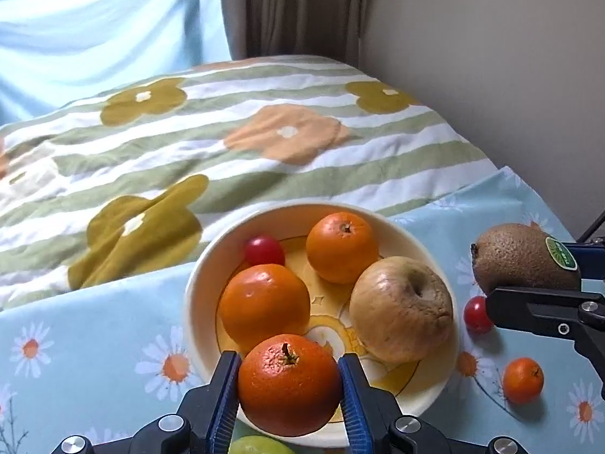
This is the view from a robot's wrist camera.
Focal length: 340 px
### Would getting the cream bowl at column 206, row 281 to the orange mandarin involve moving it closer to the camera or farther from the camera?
Closer

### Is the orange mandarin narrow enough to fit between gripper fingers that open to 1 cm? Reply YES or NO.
NO

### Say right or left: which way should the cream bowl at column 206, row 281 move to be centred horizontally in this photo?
Right

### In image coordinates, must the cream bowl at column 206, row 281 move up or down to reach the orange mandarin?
Down

